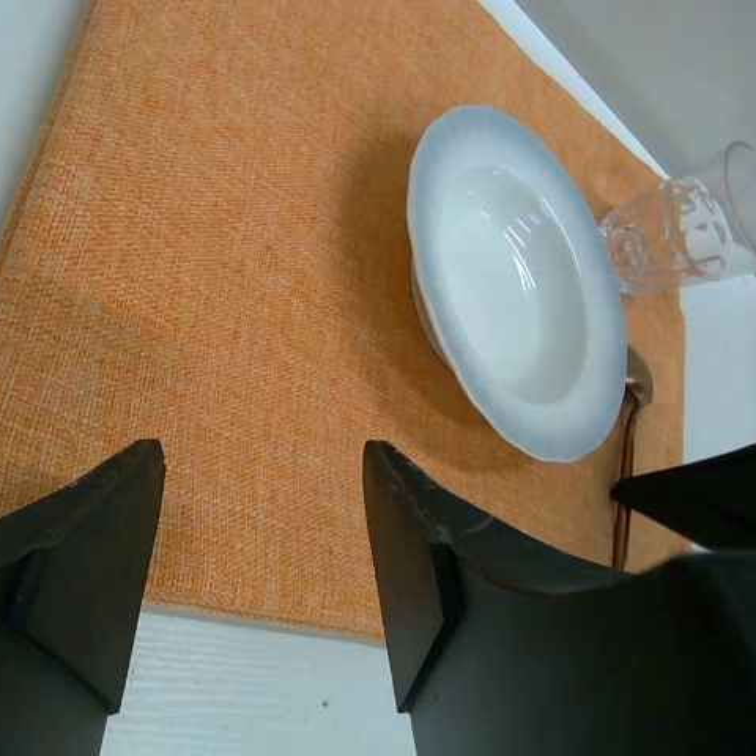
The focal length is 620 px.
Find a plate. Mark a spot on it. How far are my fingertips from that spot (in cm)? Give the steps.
Where the fingertips would meet: pixel (271, 454), depth ≈ 14.9 cm
Plate: pixel (514, 282), depth ≈ 34.5 cm
Forward = object depth - fingertip depth = 34.5 - 14.9 = 19.6 cm
Right of the fingertips ≈ 12.8 cm
Down from the fingertips ≈ -7.5 cm
Distance = √(forward² + right² + down²) = √(19.6² + 12.8² + (-7.5)²) = 24.6 cm
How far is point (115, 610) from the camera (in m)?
0.11
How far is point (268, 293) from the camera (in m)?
0.24
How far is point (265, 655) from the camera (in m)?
0.22
